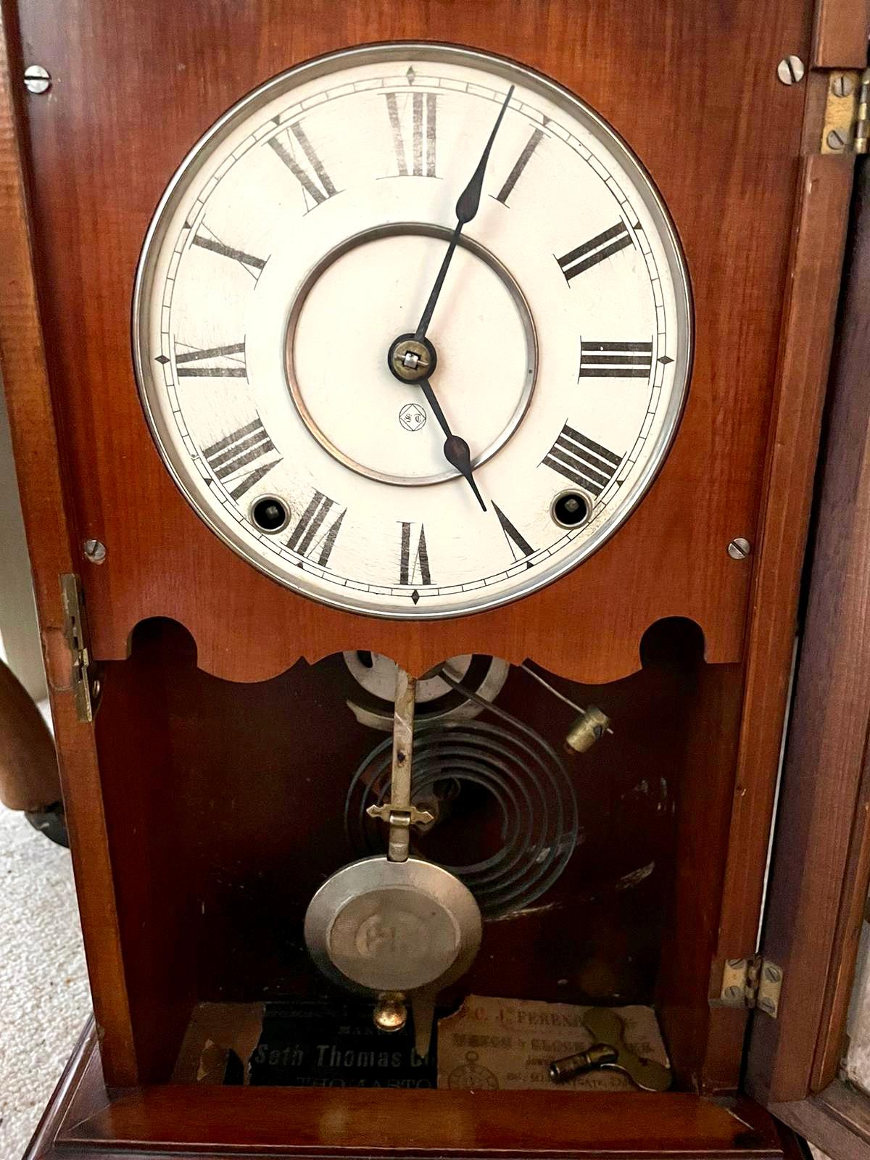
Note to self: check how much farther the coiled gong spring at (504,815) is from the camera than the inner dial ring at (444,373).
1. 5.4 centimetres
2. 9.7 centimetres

2

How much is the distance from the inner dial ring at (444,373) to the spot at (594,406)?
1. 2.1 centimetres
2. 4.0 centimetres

2

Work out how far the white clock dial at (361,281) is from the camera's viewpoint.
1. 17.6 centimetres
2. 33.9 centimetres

2

